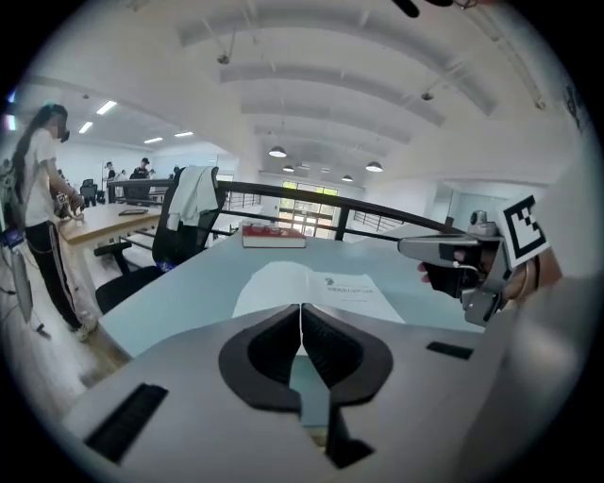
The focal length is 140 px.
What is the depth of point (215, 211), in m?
0.712
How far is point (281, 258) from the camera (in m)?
0.486
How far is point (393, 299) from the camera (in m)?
0.322
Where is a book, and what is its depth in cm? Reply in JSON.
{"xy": [255, 235], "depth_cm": 54.6}
